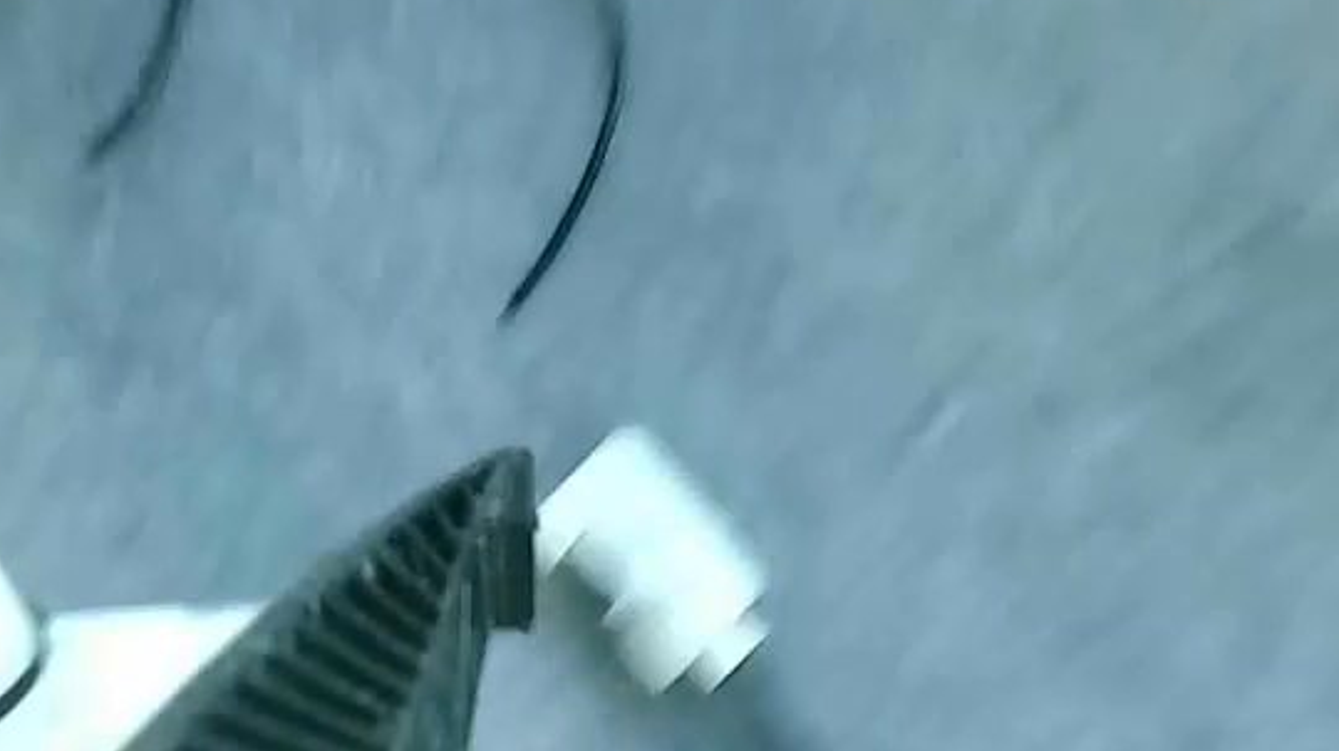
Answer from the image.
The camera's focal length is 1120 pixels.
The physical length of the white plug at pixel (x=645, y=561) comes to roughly 5.6 cm.
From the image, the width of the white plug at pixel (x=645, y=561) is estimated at 3.7 cm.
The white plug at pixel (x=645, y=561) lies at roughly 24.7 cm from the camera.
